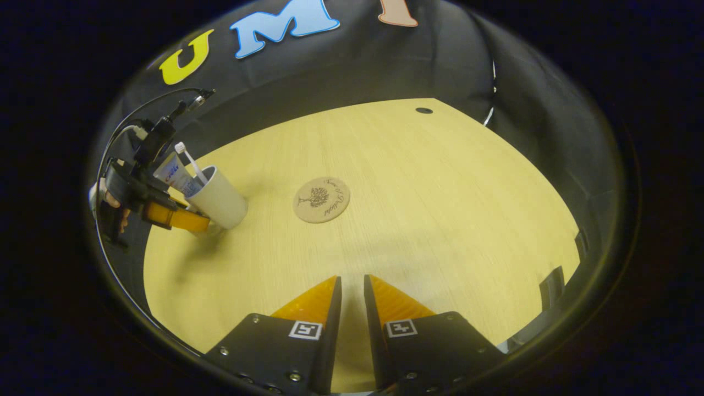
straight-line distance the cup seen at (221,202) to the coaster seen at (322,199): 0.163 m.
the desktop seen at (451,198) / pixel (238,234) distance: 0.338 m.
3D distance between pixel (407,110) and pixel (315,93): 0.300 m.
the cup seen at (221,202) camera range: 0.229 m.
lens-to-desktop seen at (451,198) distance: 0.236 m.
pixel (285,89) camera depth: 0.420 m.
